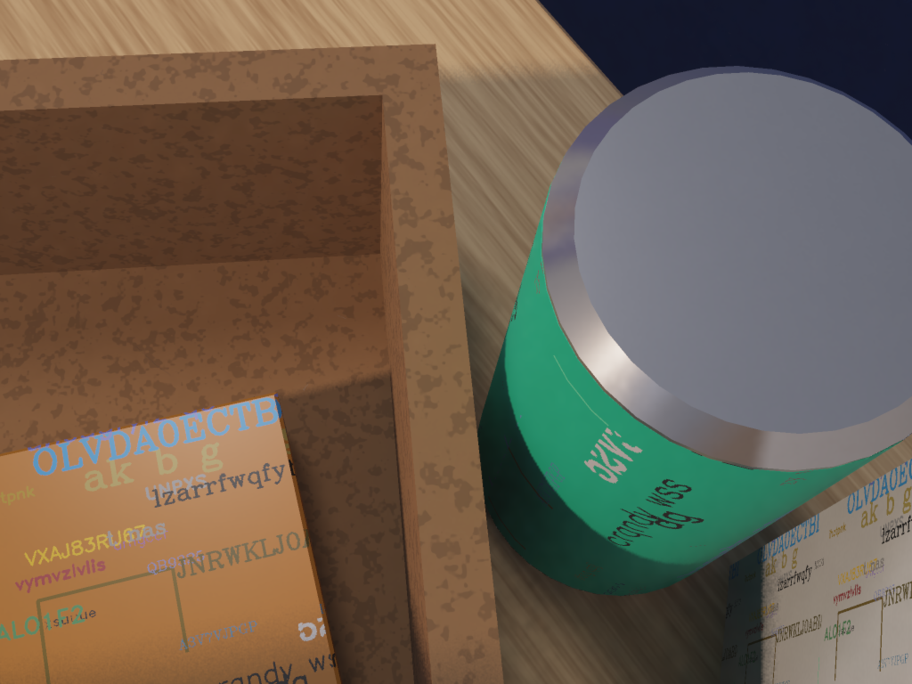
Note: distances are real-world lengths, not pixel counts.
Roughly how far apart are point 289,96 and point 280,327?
0.246 ft

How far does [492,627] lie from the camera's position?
7.22 inches

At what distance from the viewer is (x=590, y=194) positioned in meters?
0.161

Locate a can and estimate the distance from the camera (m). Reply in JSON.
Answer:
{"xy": [701, 327], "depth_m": 0.154}

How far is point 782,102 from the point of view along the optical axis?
0.169 m

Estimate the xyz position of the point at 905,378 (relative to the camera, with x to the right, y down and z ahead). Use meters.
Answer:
(0.062, 0.005, 0.154)

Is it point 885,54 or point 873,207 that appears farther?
point 885,54

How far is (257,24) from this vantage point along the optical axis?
1.028 ft

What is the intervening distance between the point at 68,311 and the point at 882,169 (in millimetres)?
195

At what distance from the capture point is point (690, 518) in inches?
7.15

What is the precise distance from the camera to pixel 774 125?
0.167 meters

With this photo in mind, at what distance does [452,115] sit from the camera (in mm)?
307

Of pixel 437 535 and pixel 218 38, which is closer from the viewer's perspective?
pixel 437 535

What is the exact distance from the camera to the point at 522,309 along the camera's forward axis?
18.2cm

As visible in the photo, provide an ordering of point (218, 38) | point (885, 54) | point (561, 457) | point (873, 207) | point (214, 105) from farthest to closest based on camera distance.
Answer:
point (885, 54) > point (218, 38) > point (214, 105) > point (561, 457) > point (873, 207)

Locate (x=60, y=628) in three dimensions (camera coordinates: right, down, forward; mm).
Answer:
(-78, 56, 218)

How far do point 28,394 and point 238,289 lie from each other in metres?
0.056

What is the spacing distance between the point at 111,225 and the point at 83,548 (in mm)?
77
